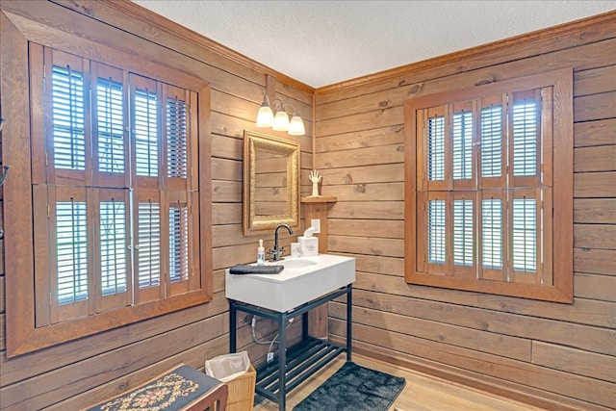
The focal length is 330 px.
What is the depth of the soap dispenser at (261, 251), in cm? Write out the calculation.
Endpoints: (261, 239), (261, 264)
True size ≈ 18.0 cm
Size in pixels = 264 - 239 = 25 px
Distance from the camera = focal length · true size / size in pixels = 330 · 18.0 / 25 = 237.6 cm
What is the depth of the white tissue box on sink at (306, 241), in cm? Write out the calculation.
Endpoints: (311, 226), (311, 256)
True size ≈ 24.3 cm
Size in pixels = 256 - 226 = 30 px
Distance from the camera = focal length · true size / size in pixels = 330 · 24.3 / 30 = 267.3 cm
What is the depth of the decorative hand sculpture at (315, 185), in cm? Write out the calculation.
Endpoints: (315, 169), (315, 197)
True size ≈ 24.4 cm
Size in pixels = 197 - 169 = 28 px
Distance from the camera = focal length · true size / size in pixels = 330 · 24.4 / 28 = 287.6 cm
